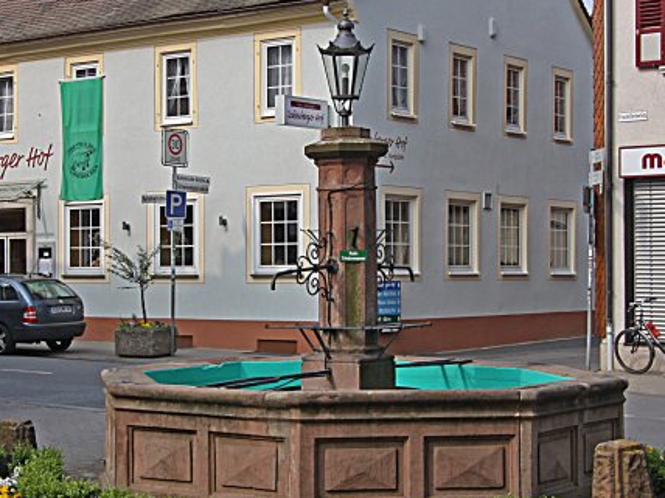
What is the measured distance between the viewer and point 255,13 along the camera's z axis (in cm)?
2809

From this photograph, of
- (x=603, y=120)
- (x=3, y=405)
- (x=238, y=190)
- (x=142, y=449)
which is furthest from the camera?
(x=238, y=190)

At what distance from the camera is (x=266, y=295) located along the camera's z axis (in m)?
28.1

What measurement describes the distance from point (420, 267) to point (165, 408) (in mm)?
19708

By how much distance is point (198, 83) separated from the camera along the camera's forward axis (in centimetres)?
2926

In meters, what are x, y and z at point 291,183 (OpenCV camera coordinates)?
(-0.81, -1.28, 27.81)

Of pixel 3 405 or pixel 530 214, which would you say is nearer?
pixel 3 405

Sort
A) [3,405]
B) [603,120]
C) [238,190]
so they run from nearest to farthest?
[3,405]
[603,120]
[238,190]

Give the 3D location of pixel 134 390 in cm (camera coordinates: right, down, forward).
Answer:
(-133, 95, 945)

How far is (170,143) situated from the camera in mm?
26031

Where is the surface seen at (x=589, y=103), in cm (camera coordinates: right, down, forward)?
(631, -359, 3544)

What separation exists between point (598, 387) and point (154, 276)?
19.5 metres

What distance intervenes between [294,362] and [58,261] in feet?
64.8

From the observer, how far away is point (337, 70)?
10.8 m

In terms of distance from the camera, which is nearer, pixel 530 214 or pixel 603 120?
pixel 603 120

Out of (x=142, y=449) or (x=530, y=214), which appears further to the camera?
(x=530, y=214)

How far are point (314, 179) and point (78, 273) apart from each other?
6806 millimetres

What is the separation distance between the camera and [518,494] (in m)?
9.09

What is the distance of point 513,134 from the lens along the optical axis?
3217 centimetres

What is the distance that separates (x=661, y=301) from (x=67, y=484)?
1631 cm

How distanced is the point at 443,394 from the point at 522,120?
2426 cm

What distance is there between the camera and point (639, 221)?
23853 millimetres

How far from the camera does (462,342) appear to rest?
29965 mm
